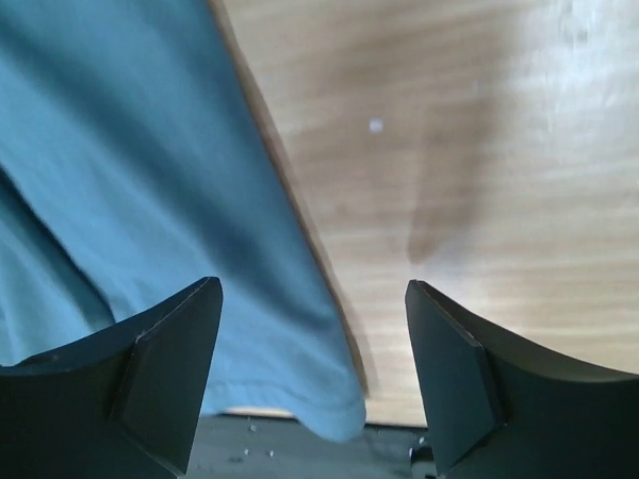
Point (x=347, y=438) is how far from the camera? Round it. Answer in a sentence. The depth is 22 centimeters.
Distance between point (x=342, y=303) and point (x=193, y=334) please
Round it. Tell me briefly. Somewhere around 8 centimeters.
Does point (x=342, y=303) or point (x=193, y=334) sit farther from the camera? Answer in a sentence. Point (x=342, y=303) is the farther one.
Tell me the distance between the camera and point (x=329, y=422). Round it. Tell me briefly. Maybe 21 centimeters.
